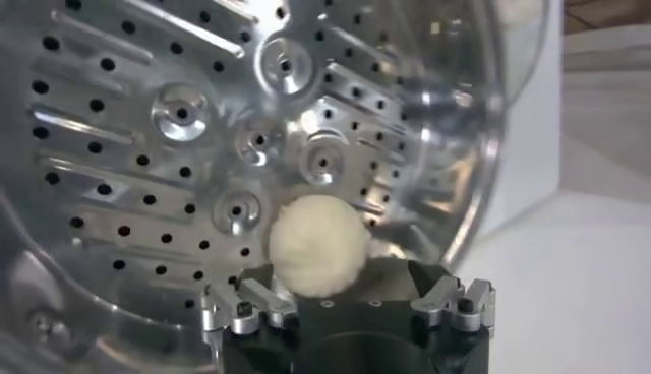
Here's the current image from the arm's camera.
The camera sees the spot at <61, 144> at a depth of 0.182 m.
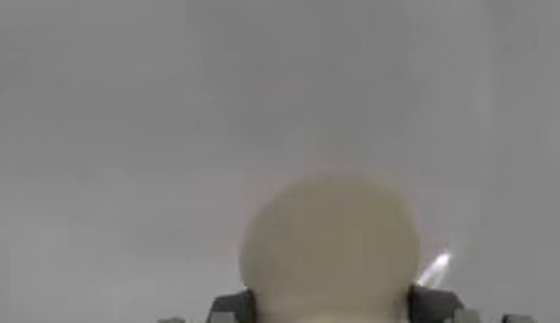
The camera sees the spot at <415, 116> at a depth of 0.319 m.
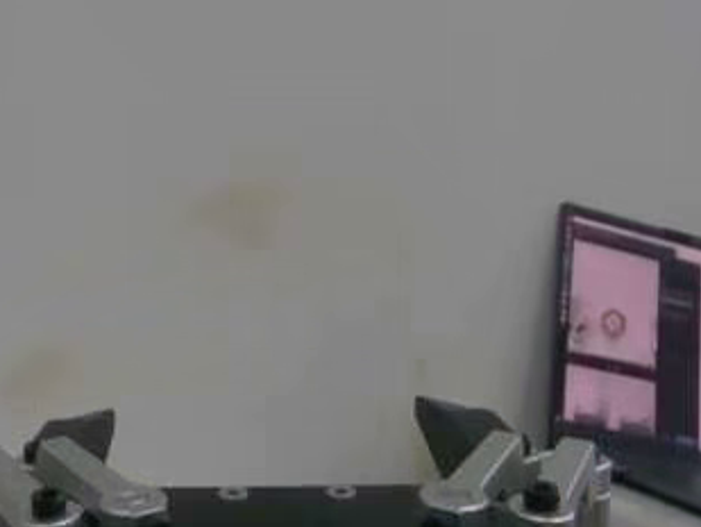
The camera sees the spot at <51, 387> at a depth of 0.632 m.
